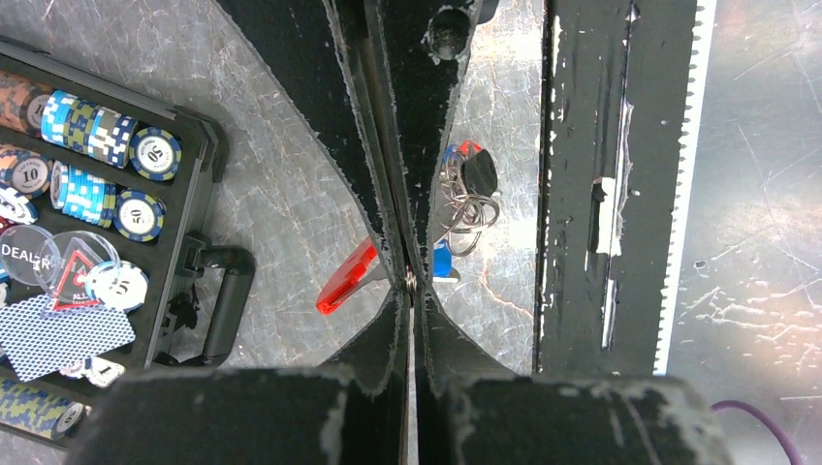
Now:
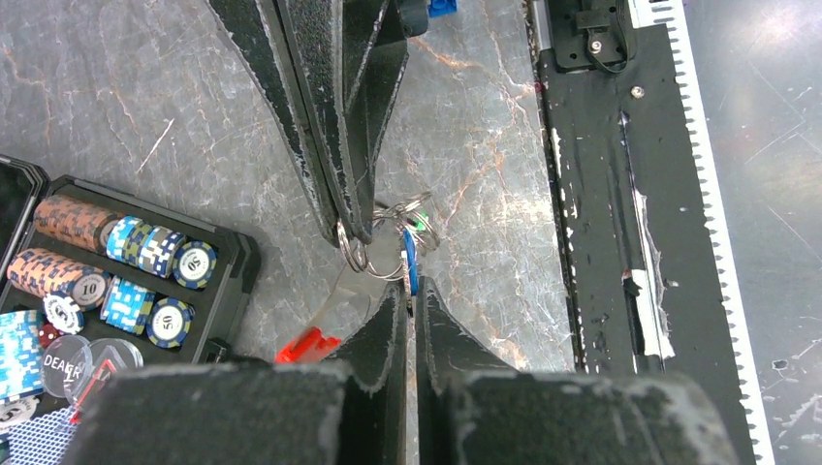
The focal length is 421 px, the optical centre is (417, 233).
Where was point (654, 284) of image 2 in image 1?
[620, 192]
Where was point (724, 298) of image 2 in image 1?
[674, 208]
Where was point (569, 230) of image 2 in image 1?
[553, 133]
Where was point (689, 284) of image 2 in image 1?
[649, 194]
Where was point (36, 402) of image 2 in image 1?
[4, 286]
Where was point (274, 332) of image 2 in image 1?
[249, 219]
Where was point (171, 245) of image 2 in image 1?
[124, 135]
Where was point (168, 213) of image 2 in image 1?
[108, 89]
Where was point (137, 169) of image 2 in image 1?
[42, 13]
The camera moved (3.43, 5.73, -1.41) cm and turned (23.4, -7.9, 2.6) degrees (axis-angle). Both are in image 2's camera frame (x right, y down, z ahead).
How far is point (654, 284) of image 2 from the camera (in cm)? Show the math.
In image 1: (620, 192)
Lens distortion: small
With the camera's turn undone = (620, 192) rotated by (-23.4, 7.9, -2.6) degrees = (710, 361)
Shift in y = 361 − 284 = 77 px
Pixels from centre = 361 − 233 = 128 px
Depth = (focal length × move down − pixels from centre × move ahead) ÷ shift = (421 × 5.73 − 128 × (-1.41)) ÷ 77 = (2412.33 − (-180.48)) ÷ 77 = 2592.81 ÷ 77 = 33.7 cm
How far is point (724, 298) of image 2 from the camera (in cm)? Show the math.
In image 1: (674, 208)
Lens distortion: small
With the camera's turn undone = (674, 208) rotated by (-23.4, 7.9, -2.6) degrees = (784, 378)
Shift in y = 378 − 298 = 80 px
Pixels from centre = 378 − 233 = 145 px
Depth = (focal length × move down − pixels from centre × move ahead) ÷ shift = (421 × 5.73 − 145 × (-1.41)) ÷ 80 = (2412.33 − (-204.45)) ÷ 80 = 2616.78 ÷ 80 = 32.7 cm
